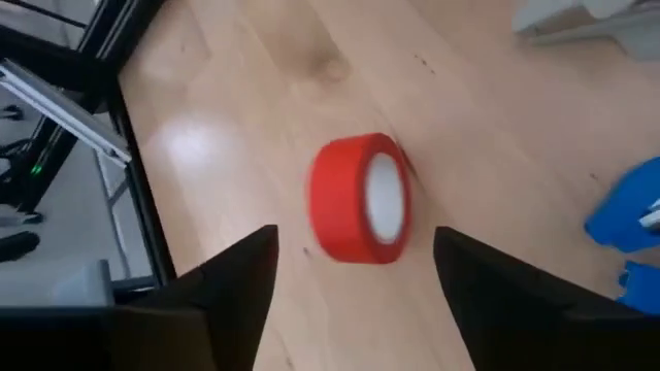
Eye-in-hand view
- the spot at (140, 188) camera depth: 0.33 metres.
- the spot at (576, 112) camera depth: 0.14 metres.
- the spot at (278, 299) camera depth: 0.23 metres.
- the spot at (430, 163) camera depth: 0.17 metres.
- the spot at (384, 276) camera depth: 0.18 metres.
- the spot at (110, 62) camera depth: 0.37 metres.
